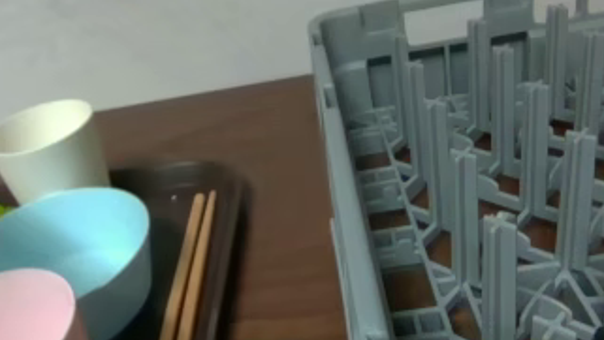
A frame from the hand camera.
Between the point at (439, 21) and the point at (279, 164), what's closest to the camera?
point at (279, 164)
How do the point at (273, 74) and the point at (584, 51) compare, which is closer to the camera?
point at (584, 51)
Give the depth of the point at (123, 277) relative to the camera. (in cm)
32.2
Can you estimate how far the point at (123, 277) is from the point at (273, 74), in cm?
33.6
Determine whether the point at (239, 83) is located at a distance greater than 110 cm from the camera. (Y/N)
N.
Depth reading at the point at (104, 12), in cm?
57.6
